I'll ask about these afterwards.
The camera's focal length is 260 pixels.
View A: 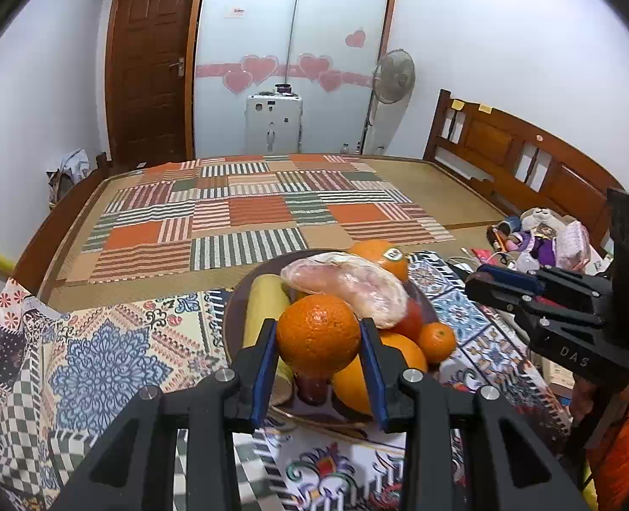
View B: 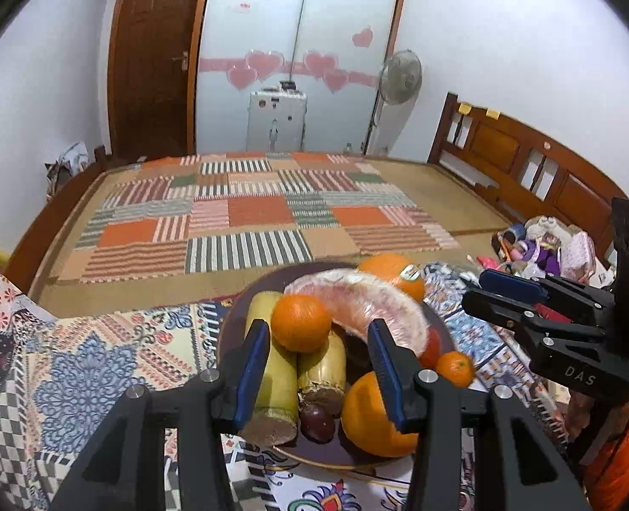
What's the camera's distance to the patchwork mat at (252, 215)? Roughly 720mm
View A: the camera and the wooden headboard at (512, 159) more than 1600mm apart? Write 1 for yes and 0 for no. 0
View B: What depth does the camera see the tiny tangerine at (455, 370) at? Roughly 151mm
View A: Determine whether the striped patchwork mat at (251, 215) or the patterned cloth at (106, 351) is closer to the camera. The patterned cloth
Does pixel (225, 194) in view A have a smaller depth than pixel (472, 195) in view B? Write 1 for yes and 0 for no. 1
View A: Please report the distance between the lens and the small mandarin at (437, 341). Roughly 178mm
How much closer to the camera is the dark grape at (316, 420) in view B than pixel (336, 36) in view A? 1385mm
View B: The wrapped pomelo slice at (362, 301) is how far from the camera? Roughly 171mm
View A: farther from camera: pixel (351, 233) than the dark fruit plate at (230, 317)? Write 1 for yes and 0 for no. 1
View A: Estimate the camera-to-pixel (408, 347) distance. Roughly 157mm
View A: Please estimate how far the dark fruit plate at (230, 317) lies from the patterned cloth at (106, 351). Roughly 140mm
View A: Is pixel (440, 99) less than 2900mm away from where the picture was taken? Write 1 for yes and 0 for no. 1
